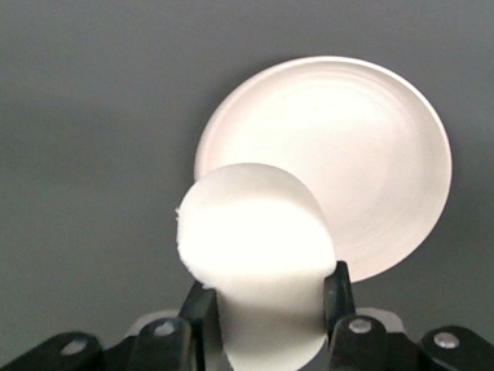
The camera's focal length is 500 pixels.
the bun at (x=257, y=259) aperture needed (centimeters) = 4
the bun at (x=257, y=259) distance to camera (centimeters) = 14
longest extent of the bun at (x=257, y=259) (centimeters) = 6
